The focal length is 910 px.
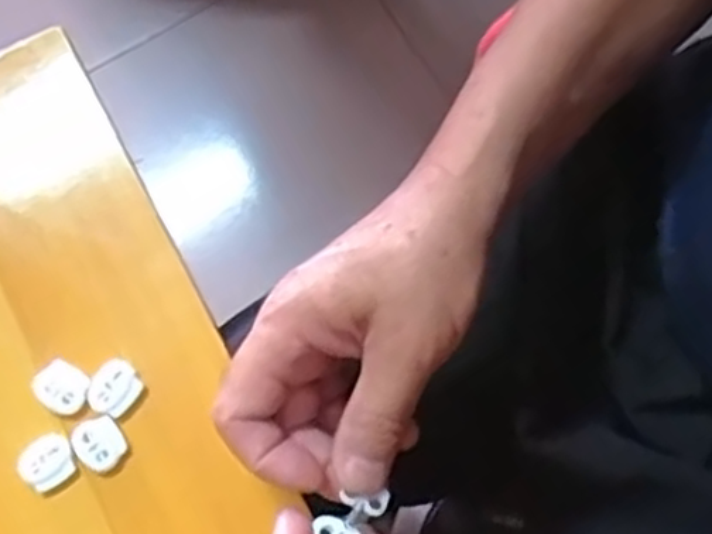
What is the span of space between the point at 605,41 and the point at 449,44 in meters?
0.712

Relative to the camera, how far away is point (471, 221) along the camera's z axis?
0.341 metres

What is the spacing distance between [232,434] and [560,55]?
0.640ft

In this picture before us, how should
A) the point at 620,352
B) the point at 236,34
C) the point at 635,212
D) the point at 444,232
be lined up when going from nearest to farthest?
1. the point at 444,232
2. the point at 620,352
3. the point at 635,212
4. the point at 236,34

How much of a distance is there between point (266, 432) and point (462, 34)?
81.1 centimetres

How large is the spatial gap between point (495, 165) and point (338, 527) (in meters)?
0.148

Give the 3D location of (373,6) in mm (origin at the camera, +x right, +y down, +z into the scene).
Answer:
(20, -296, 1031)

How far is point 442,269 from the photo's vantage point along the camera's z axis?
33.2cm

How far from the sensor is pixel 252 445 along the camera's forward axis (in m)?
0.337

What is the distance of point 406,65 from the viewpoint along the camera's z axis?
1.058m

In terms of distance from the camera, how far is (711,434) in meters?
0.439

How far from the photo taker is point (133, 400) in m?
0.388

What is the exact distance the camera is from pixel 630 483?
1.462 feet

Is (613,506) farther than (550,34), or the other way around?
(613,506)

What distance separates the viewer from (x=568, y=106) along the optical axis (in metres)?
0.368

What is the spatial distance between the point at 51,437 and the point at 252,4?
2.358 ft

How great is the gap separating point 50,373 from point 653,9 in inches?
11.70

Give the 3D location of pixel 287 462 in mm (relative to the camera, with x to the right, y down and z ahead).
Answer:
(-25, 73, 339)

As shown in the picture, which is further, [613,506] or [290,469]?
[613,506]

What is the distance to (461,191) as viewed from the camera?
13.42 inches

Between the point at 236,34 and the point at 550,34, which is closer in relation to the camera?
the point at 550,34

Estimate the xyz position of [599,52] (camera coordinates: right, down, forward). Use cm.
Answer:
(10.0, -8.8, 37.0)

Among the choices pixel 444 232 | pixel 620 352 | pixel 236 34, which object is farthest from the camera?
pixel 236 34
